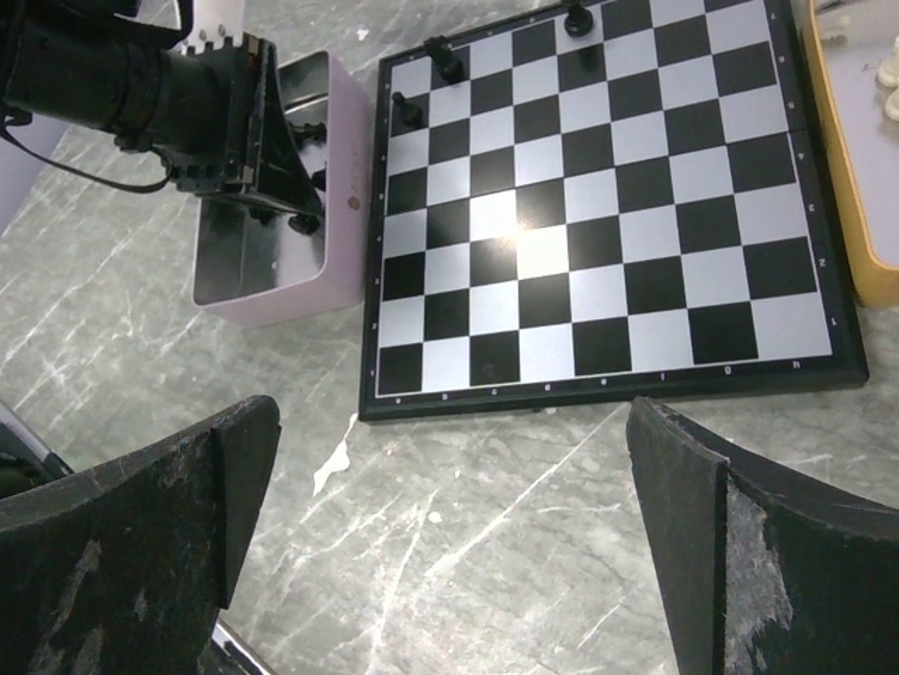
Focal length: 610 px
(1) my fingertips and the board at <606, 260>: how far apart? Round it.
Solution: The gap is 23 cm.
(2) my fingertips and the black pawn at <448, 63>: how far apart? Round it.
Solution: The gap is 36 cm.
